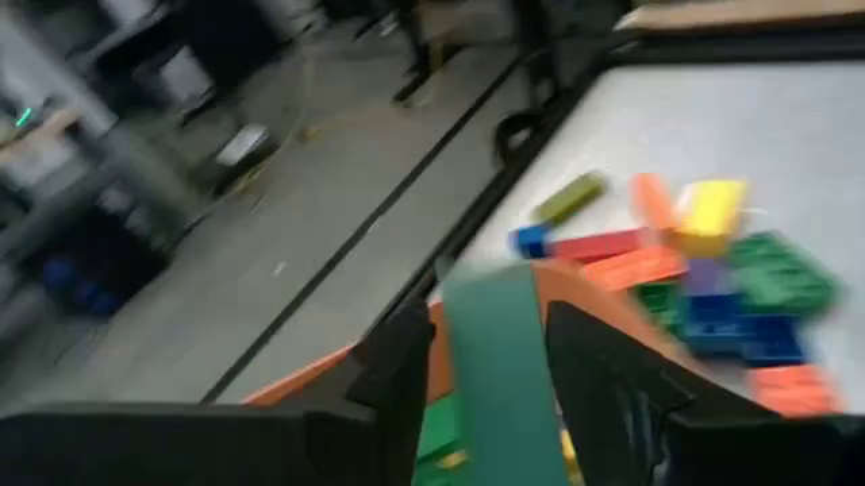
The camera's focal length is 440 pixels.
Between the long green block at <584, 189> and the yellow block at <710, 220>, the lens is nearest to the yellow block.
The longest visible dimension of the yellow block at <710, 220> is 6.9 cm.
